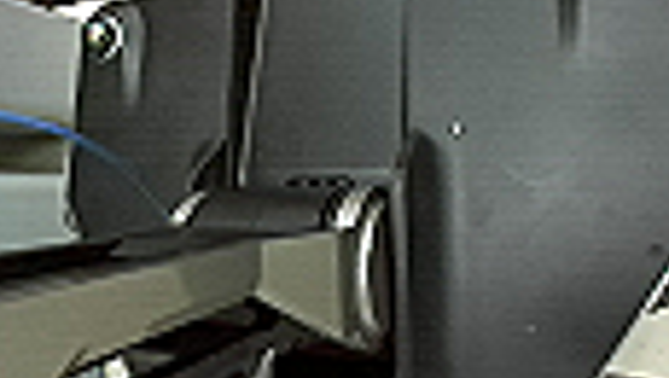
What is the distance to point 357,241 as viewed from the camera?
362 millimetres

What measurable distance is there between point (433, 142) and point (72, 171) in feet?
1.407

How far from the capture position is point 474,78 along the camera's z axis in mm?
416

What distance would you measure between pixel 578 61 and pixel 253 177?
320 mm

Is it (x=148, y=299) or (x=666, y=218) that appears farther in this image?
(x=666, y=218)

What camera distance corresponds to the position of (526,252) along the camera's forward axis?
0.388m

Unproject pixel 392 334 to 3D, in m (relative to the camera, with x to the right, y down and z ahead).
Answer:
(0.044, 0.110, 0.403)

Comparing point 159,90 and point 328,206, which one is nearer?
point 328,206

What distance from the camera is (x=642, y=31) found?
0.367 m

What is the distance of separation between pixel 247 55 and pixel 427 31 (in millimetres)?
205

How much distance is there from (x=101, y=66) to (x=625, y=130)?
545 mm

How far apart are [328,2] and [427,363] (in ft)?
1.160

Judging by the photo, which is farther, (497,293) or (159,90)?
(159,90)

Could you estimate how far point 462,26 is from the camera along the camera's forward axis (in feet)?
1.391

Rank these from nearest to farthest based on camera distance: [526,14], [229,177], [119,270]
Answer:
[119,270] → [526,14] → [229,177]

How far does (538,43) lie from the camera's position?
0.398 metres

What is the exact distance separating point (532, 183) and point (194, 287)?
0.265 meters

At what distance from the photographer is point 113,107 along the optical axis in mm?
606

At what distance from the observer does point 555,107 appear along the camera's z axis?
15.38 inches

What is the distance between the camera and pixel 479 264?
399 millimetres

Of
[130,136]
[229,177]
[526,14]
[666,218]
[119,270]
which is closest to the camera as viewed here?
[119,270]

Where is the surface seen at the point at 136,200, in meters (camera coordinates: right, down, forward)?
(-0.211, 0.012, 0.580)

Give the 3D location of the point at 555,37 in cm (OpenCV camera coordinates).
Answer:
(17.2, -11.8, 39.3)
